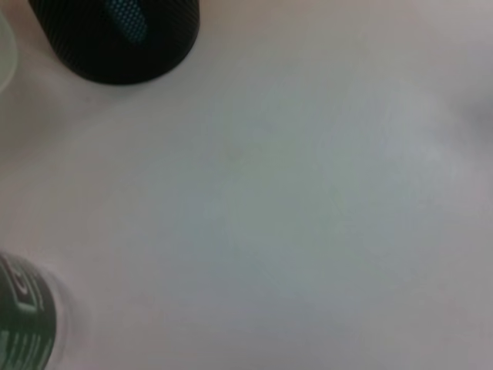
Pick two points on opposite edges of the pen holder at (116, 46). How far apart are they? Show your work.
True span ≈ 6.9 cm
Edge pixels: (49, 42), (194, 42)
Apparent span = 194 − 49 = 145 px
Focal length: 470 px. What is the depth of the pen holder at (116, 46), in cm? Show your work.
Distance from the camera = focal length × true span ÷ apparent span = 470 × 6.9 ÷ 145 = 22.4 cm
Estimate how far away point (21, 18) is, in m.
0.247
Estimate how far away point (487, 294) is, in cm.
21.2
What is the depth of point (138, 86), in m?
0.238
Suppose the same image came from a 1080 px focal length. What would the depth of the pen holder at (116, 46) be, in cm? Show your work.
Distance from the camera = focal length × true span ÷ apparent span = 1080 × 6.9 ÷ 145 = 51.4 cm
